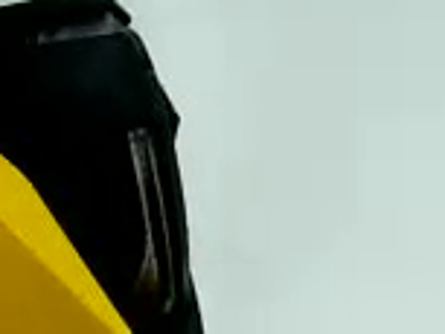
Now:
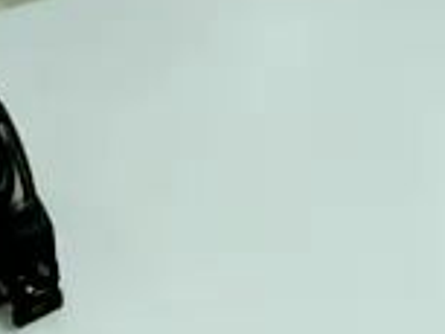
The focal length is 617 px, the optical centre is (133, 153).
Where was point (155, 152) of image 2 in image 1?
[417, 210]
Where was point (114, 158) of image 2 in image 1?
[351, 203]
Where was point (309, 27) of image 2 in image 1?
out of view
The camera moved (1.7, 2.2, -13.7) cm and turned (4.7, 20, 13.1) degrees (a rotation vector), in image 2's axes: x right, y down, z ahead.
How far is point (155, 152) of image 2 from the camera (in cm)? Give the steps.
Same point in image 1: (417, 210)
Lens distortion: too large to triangulate
Depth ≈ 35.0 cm
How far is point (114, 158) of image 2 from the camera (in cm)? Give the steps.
Same point in image 1: (351, 203)
Lens distortion: too large to triangulate
Depth ≈ 34.9 cm
